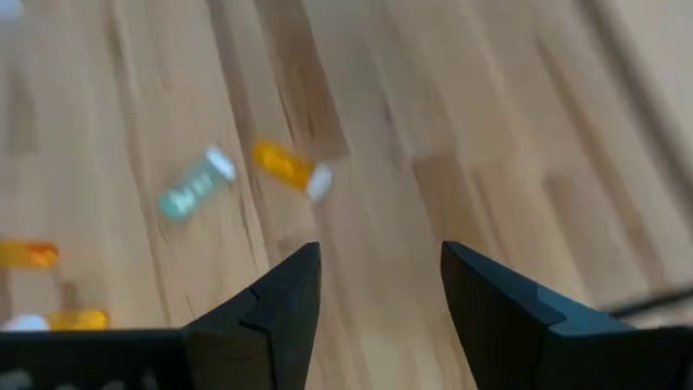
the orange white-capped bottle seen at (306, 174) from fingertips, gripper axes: left by 4.8 cm, then down by 2.8 cm, then forward by 17.6 cm
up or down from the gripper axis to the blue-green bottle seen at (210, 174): down
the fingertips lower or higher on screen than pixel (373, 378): higher
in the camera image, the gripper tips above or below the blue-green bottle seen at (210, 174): below
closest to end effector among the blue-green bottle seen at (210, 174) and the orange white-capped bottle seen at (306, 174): the orange white-capped bottle
